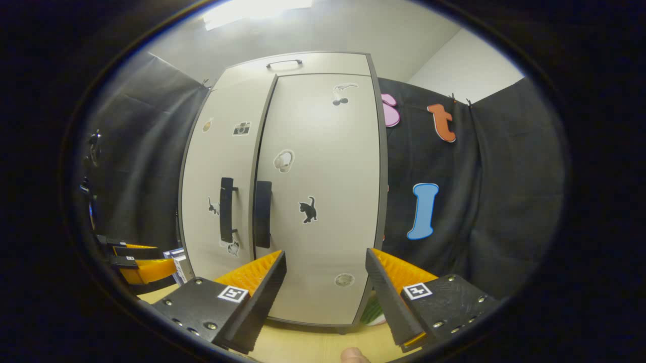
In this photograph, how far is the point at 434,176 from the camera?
2.114 ft

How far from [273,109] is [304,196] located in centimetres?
24.4

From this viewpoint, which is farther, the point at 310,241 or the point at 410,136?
the point at 410,136

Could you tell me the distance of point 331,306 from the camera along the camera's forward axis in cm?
29.1

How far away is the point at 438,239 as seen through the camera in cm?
64.6

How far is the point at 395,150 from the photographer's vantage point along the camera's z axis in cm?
66.5

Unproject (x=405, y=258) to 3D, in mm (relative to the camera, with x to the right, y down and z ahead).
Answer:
(416, 430, 678)

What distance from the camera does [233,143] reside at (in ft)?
0.969

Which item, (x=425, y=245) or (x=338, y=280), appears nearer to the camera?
(x=338, y=280)

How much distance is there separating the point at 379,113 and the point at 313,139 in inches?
6.59

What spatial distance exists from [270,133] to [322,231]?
0.858 feet

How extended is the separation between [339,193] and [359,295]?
0.923 ft

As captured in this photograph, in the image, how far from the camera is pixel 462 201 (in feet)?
2.021

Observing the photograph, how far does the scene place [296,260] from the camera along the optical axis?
11.92 inches

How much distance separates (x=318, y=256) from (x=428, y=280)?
257 mm

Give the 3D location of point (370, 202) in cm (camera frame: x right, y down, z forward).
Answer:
(9.2, 3.8, 30.6)

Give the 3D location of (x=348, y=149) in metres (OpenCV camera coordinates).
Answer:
(0.049, -0.081, 0.316)

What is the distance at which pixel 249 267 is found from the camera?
0.107 meters

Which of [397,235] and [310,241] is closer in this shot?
[310,241]

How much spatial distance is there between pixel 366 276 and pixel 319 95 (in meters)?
0.481

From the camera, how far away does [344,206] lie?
308mm
